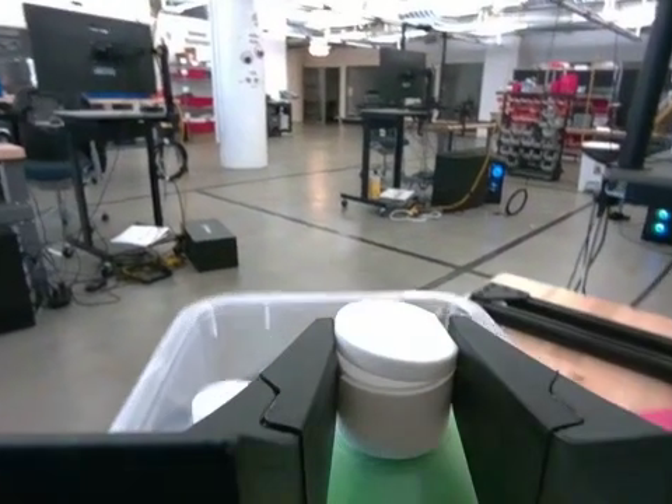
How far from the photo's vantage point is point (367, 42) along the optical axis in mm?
6229

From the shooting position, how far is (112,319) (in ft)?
8.624

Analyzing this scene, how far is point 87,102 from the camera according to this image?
304.2 centimetres

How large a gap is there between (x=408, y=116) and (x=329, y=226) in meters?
1.191

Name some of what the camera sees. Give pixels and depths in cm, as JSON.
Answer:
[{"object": "shoulder", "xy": [392, 469], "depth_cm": 8.9}, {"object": "white cap", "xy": [392, 367], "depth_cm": 8.3}]

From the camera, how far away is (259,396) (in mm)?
67

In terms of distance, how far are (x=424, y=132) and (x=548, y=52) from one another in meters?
2.415

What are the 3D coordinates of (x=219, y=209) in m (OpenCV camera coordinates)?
(-1.188, -0.434, 4.682)

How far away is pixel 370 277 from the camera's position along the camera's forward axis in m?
3.133

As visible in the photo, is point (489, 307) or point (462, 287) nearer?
point (489, 307)

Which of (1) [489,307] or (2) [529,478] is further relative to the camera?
(1) [489,307]

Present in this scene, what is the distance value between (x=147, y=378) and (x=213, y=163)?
6265mm

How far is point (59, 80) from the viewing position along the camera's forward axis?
2.895 meters

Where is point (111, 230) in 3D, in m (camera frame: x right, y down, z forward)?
(-1.804, -0.173, 3.702)

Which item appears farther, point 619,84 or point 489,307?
point 619,84

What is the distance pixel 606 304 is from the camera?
627 millimetres

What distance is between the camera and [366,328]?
9.3 centimetres

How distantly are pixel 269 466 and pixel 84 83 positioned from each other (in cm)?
351.7
